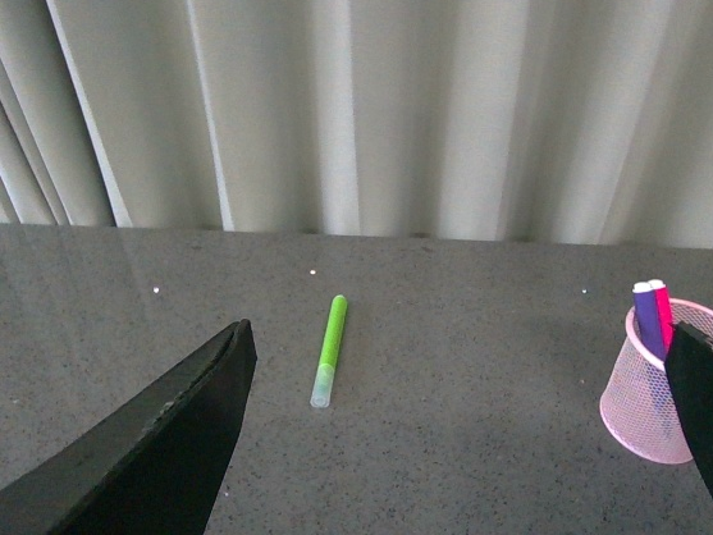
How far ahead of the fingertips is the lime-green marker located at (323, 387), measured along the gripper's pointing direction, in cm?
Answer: Still 24 cm.
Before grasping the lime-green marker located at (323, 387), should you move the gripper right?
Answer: No
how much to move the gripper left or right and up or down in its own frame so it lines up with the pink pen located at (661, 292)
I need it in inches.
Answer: The gripper should go 7 in right and 6 in down.
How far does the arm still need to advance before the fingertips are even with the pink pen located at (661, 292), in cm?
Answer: About 23 cm.
